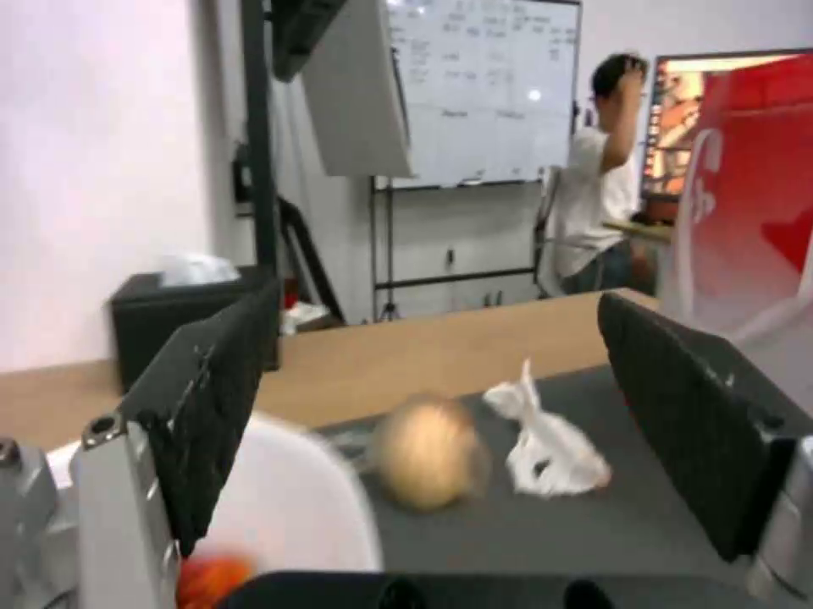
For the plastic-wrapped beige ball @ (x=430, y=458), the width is 9 centimeters.
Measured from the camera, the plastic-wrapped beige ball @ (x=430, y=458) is 34 centimeters away.
